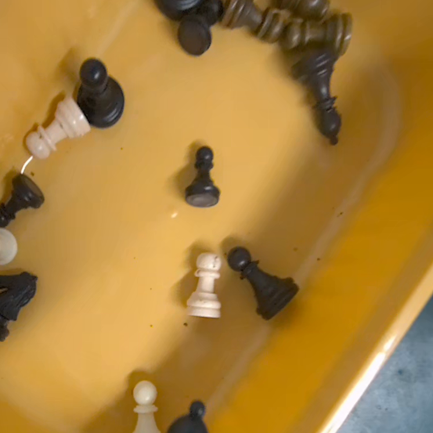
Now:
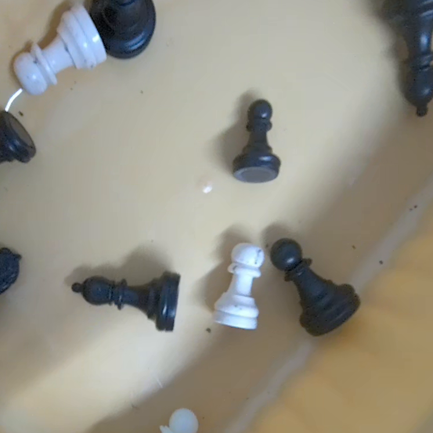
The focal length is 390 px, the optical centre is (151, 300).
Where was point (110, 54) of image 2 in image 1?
[93, 126]
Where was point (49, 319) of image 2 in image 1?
[60, 323]
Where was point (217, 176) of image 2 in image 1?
[179, 205]
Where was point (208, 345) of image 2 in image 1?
[185, 335]
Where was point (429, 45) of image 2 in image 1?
[328, 93]
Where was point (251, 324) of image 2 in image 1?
[215, 313]
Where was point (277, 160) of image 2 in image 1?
[217, 189]
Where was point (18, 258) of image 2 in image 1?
[35, 278]
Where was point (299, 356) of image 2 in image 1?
[259, 339]
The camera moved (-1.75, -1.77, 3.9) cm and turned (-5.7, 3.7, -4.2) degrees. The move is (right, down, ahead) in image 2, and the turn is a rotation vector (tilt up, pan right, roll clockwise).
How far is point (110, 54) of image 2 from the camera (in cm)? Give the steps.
Same point in image 1: (93, 126)
Lens distortion: small, but non-square pixels can throw off triangulation
Estimated depth ≈ 12.6 cm
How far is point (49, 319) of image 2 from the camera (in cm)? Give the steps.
Same point in image 1: (60, 323)
Lens distortion: small
Without the rotation = (60, 323) rotated by (5.7, -3.7, 4.2) degrees = (33, 276)
Shift in y = 276 − 319 = -43 px
Pixels from centre = 276 − 300 = -24 px
Depth = (focal length × move down − pixels from centre × move ahead) ÷ shift = (390 × (-1.77) − (-24) × 3.9) ÷ (-43) = (-690.3 − (-93.6)) ÷ (-43) = -596.7 ÷ (-43) = 13.9 cm
